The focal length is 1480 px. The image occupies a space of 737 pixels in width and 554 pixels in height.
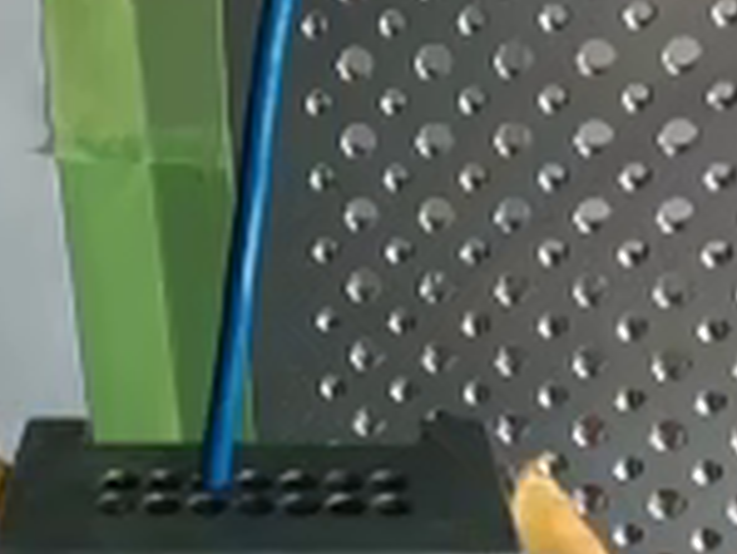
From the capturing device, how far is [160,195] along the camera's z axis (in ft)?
1.33

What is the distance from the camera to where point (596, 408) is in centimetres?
40.4

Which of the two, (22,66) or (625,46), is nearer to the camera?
(625,46)

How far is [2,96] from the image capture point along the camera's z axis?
1.328ft

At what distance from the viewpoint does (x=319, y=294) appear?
40.7 cm

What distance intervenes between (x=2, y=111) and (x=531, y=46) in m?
0.14

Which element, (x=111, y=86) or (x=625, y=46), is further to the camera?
(x=111, y=86)

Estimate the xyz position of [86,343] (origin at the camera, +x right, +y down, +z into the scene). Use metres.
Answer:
(-0.081, 0.019, 0.425)

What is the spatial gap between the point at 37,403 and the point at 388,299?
11.2 cm

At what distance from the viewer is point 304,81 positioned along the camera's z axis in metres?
0.39

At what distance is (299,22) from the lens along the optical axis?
384mm

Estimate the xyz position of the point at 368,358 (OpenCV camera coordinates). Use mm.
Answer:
(0, 23, 414)

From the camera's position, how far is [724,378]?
39.5 cm

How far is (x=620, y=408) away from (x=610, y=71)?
0.09 meters

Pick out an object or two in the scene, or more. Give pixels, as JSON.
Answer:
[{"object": "blue cable", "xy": [254, 160]}, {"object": "grey connector", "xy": [259, 526]}]

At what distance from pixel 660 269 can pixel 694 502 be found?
6.6 centimetres

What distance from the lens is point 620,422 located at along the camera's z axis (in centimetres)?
40.4

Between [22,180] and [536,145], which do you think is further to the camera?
[22,180]
